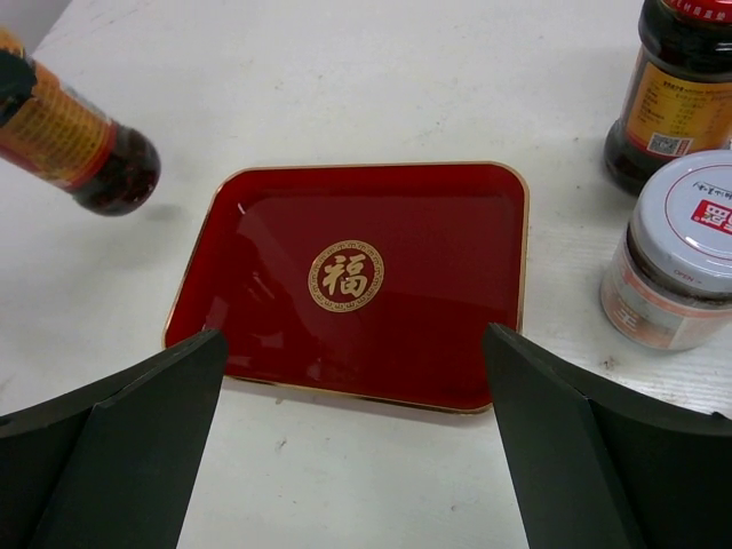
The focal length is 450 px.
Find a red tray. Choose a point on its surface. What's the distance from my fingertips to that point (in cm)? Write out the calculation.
Where the fingertips would meet: pixel (352, 336), depth: about 14.9 cm
Red tray: pixel (459, 320), depth: about 28.0 cm
Ahead = object depth - fingertip depth = 28.0 - 14.9 = 13.1 cm
Right of the fingertips: about 6.2 cm
Down from the fingertips: about 0.7 cm
Distance = sqrt(ahead^2 + right^2 + down^2) = sqrt(13.1^2 + 6.2^2 + 0.7^2) = 14.5 cm
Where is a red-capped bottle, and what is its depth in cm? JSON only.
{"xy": [674, 92], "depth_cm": 21.2}
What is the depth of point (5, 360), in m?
0.37
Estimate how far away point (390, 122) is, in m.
0.37
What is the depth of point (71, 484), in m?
0.07
